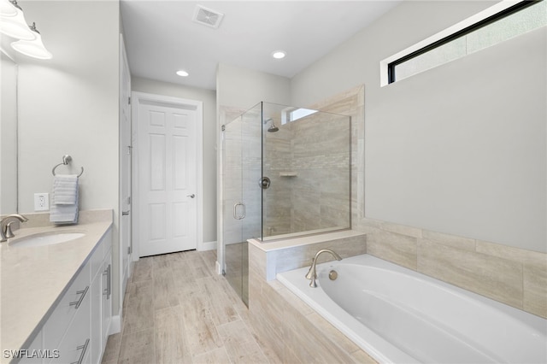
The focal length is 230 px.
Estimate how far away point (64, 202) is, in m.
1.640
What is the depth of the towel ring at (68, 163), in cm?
171.8
